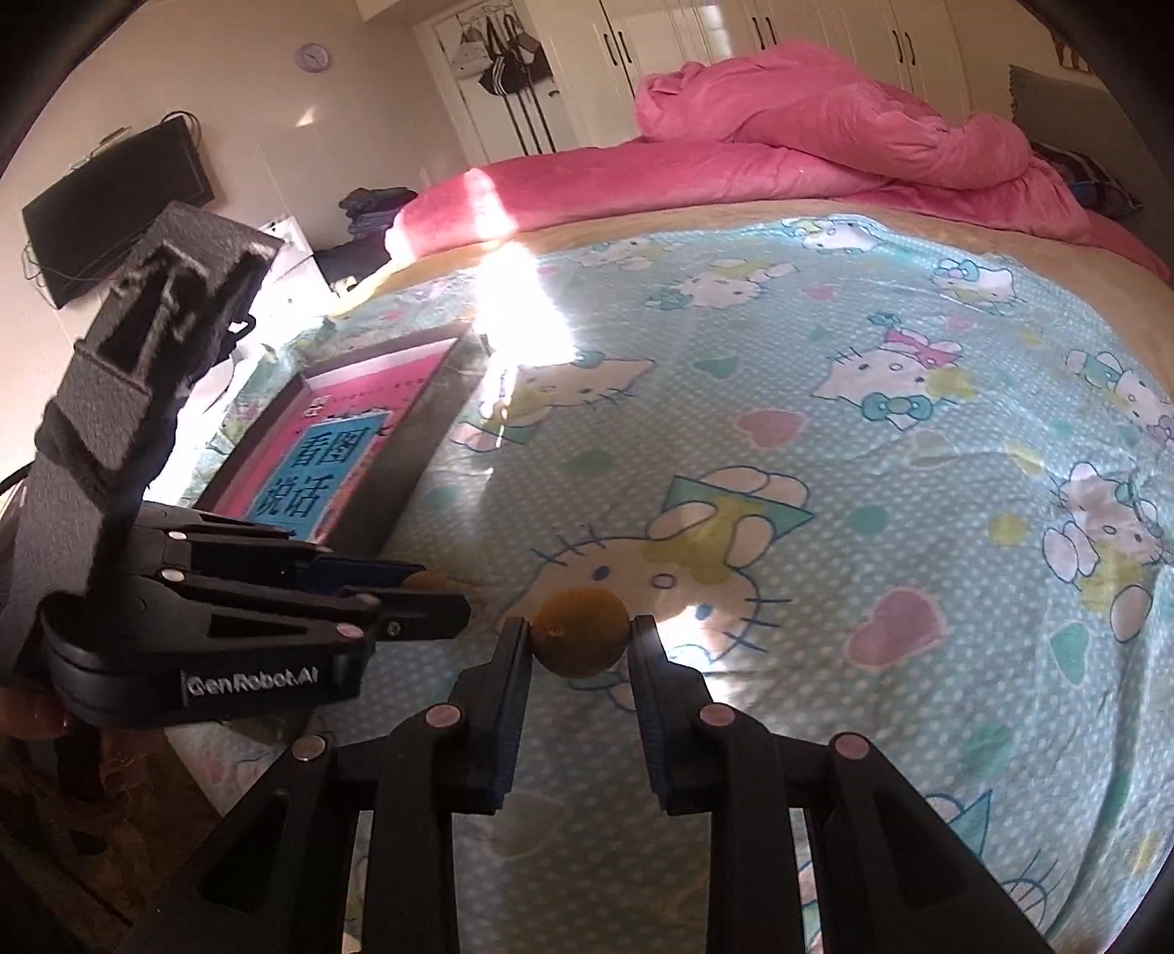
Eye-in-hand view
Question: Width of the dull orange-green fruit at [580, 627] please. [mm]
Answer: ~25 mm

Question: From this vantage point, how far off is the dull orange-green fruit at [580, 627]? [mm]
Answer: ~109 mm

